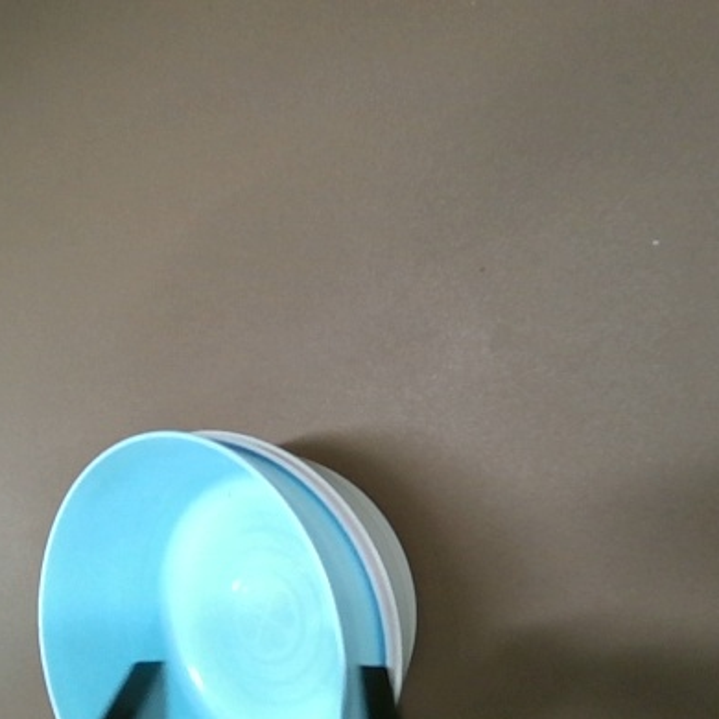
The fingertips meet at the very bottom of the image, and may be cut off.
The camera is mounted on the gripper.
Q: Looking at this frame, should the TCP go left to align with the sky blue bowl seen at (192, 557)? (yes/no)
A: Yes.
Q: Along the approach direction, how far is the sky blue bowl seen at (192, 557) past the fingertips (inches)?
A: It's 3 in.
